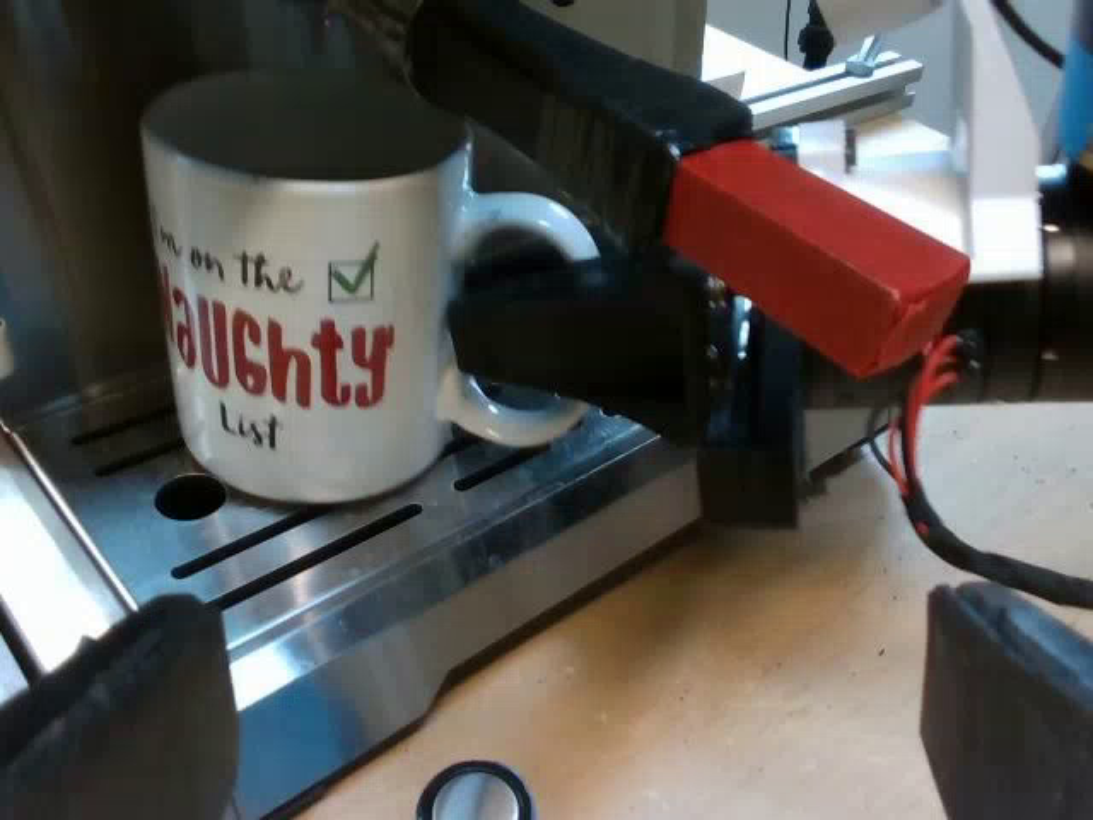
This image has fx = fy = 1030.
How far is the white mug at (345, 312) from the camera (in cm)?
27.4
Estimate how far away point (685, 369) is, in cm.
22.9
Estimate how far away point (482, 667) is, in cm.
32.4
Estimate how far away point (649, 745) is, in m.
0.308
